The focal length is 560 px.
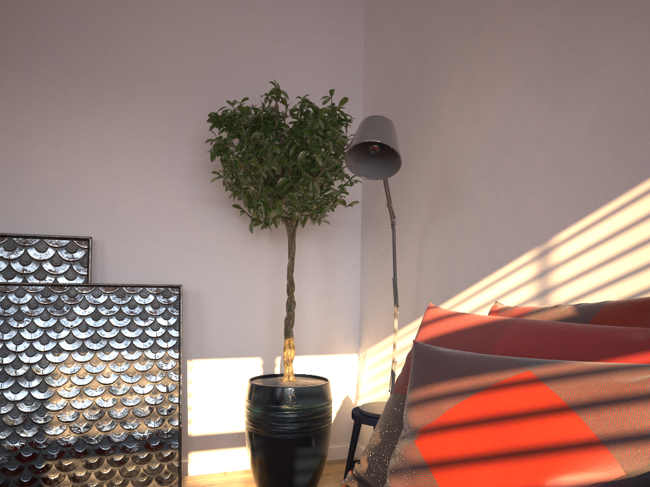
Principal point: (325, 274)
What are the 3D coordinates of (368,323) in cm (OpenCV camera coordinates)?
(25, 29, 326)

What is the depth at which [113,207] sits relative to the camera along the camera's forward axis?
2868 millimetres

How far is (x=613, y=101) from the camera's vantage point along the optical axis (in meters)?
1.73

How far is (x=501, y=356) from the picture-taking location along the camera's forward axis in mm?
1239

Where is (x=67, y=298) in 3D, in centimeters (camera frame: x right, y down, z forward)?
(-120, 12, 263)

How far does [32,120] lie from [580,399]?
8.96ft

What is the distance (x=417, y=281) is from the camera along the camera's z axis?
9.09ft

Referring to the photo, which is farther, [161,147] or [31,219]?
[161,147]

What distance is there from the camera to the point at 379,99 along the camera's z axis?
10.5 ft

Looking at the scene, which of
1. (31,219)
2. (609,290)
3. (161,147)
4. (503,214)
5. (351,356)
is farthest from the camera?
(351,356)

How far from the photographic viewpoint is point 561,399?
1039 mm

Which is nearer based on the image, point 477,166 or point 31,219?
point 477,166

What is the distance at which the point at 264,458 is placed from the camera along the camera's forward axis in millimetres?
2644

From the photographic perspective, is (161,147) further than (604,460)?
Yes

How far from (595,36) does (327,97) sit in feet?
3.98

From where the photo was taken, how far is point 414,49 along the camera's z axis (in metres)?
2.84

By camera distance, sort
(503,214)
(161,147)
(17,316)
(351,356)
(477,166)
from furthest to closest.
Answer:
(351,356), (161,147), (17,316), (477,166), (503,214)

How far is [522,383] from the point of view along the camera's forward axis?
1.11 meters

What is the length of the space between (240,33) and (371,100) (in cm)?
83

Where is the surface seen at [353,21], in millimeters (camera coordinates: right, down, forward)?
(170, -1521, 3383)

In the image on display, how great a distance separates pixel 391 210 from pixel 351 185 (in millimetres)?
533

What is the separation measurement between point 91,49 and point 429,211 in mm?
1881

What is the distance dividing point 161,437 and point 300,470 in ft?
2.25
